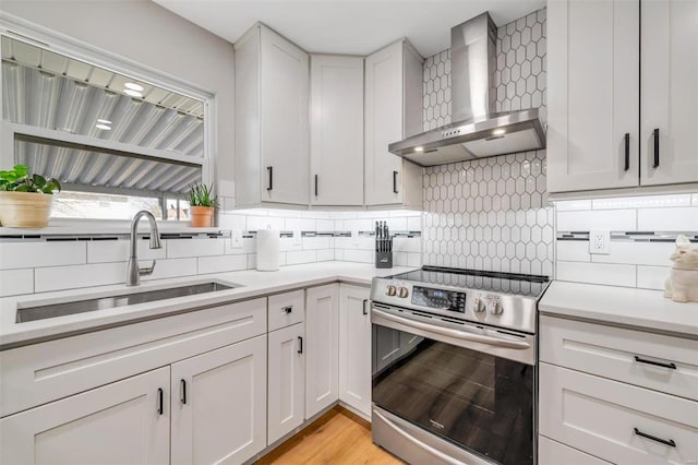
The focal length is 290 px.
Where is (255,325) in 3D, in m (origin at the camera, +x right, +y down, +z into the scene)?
(-0.47, 0.47, 1.47)

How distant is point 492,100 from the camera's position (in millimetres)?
1795

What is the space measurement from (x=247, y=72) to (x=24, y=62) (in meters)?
1.06

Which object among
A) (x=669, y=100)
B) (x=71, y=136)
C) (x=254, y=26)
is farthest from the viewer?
(x=254, y=26)

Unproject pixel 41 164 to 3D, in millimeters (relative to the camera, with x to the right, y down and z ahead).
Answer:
(-1485, -330, 1417)

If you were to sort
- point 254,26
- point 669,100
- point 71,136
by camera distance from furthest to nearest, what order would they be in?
point 254,26 > point 71,136 > point 669,100

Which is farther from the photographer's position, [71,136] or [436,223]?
[436,223]

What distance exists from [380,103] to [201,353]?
1862mm

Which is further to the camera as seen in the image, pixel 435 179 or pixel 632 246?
pixel 435 179

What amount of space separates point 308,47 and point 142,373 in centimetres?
215

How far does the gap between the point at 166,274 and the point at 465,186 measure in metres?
1.98

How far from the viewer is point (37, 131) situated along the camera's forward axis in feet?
4.49

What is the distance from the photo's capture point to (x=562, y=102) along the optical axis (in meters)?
1.41

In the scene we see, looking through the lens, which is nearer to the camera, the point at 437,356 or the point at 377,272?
the point at 437,356

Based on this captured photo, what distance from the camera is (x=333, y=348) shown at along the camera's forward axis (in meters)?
1.88

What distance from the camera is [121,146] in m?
1.61

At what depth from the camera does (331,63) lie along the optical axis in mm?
2154

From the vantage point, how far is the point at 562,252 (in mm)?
1668

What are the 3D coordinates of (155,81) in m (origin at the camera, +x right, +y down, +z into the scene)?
(-1.16, -0.90, 1.75)

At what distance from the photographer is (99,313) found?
1034 mm

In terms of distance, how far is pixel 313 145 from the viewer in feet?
7.08

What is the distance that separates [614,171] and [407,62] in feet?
4.57

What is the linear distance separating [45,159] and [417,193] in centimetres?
210
